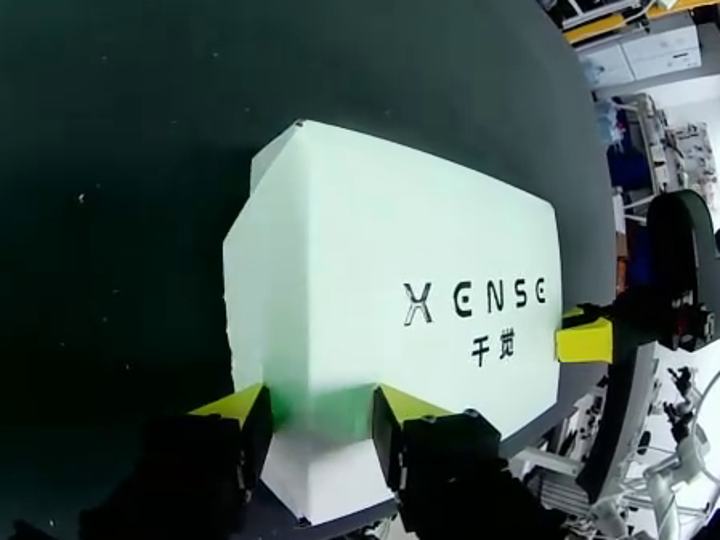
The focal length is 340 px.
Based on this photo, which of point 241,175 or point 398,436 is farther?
point 241,175

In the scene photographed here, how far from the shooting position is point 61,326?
84mm

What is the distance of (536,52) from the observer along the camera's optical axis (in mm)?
340

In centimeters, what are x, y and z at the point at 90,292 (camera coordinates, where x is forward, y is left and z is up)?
(9.2, 9.5, -0.9)

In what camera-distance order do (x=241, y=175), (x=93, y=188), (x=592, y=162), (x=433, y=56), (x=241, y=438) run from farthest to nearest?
(x=592, y=162), (x=433, y=56), (x=241, y=175), (x=93, y=188), (x=241, y=438)

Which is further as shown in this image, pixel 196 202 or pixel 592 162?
pixel 592 162

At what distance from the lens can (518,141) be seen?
26.4cm

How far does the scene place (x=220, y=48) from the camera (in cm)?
11.9

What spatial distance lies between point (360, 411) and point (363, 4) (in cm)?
22.5

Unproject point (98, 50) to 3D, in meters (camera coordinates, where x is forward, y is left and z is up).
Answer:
(0.086, 0.106, 0.093)

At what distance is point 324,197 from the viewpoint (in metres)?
0.099

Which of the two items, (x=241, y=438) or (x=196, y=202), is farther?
(x=196, y=202)

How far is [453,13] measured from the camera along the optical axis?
22.7 centimetres

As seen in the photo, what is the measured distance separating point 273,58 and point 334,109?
0.040 metres

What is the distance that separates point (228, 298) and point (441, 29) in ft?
0.817

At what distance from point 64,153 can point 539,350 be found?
25.6 centimetres

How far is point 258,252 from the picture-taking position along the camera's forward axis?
0.107m

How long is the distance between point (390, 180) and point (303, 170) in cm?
3.2

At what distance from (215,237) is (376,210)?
0.062 meters

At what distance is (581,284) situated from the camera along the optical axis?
13.87 inches

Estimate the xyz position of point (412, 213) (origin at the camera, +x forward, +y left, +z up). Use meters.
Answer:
(0.119, -0.019, 0.020)

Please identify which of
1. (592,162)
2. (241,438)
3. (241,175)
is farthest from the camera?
(592,162)

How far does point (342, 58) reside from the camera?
0.157 m
